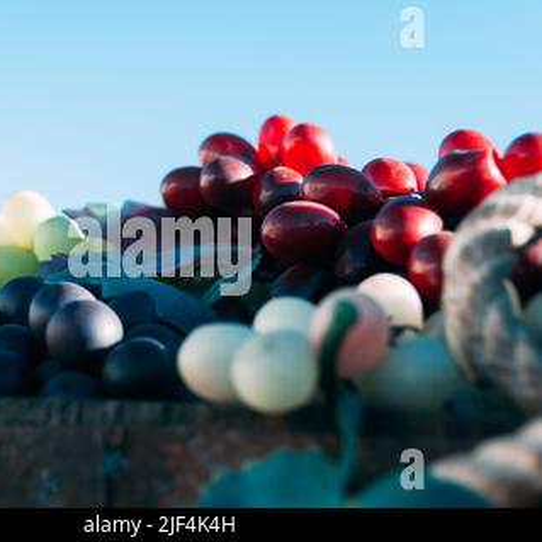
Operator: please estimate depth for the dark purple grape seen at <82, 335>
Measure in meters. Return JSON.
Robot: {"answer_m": 0.362}
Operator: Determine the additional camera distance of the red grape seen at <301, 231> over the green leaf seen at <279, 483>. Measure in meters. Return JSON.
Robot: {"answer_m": 0.128}
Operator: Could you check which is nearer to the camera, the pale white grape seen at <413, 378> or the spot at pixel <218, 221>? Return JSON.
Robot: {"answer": "pale white grape seen at <413, 378>"}
